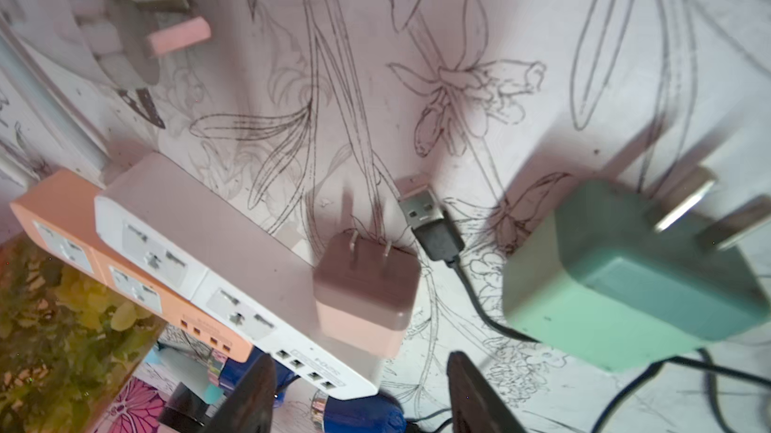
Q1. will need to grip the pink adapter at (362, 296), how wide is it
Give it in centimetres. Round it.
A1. approximately 4 cm

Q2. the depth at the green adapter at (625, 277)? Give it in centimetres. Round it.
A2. approximately 7 cm

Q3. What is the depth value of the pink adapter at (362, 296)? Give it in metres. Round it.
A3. approximately 0.12 m

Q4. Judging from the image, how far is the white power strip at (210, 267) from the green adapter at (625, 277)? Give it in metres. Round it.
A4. approximately 0.15 m

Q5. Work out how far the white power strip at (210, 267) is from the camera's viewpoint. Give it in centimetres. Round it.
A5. approximately 14 cm

